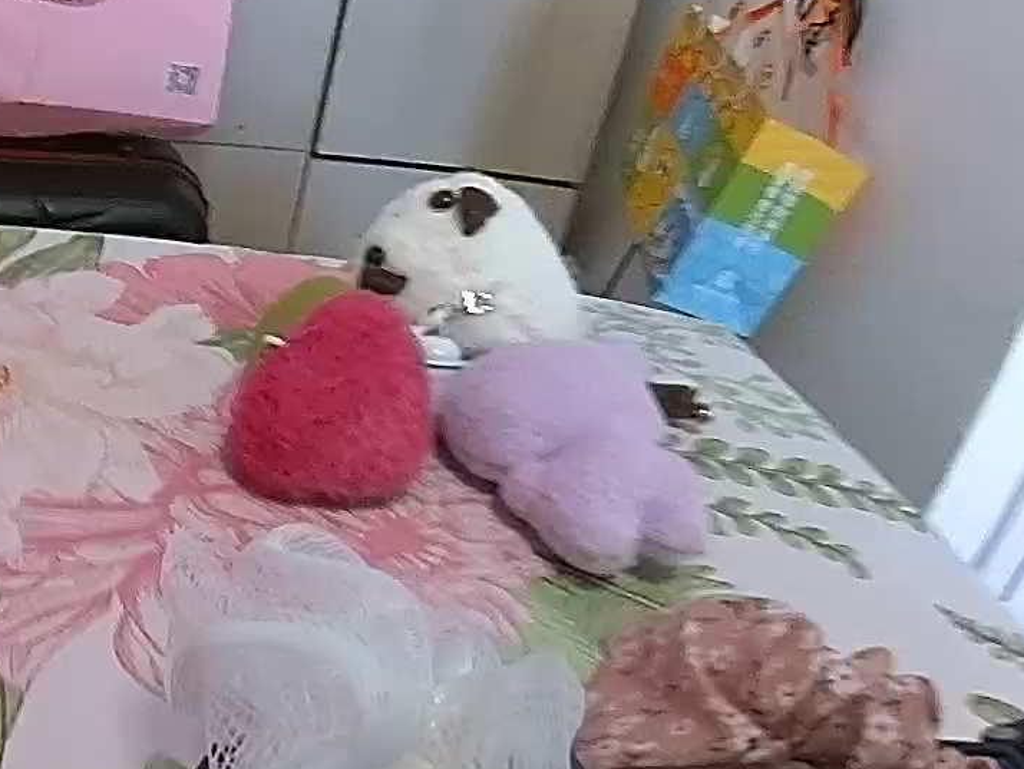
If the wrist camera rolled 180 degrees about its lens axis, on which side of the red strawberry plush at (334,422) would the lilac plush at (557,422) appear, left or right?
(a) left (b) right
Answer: a
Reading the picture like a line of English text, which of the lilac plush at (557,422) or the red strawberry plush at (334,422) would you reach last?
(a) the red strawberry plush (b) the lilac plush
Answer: b
